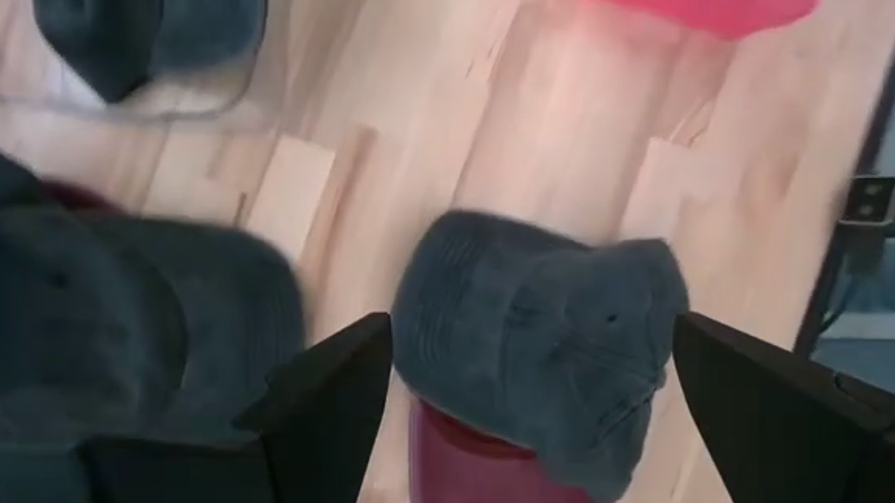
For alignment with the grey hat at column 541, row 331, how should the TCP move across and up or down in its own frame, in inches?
0.9 in to the right and 4.4 in down.

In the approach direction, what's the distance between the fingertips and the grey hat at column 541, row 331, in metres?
0.202 m.

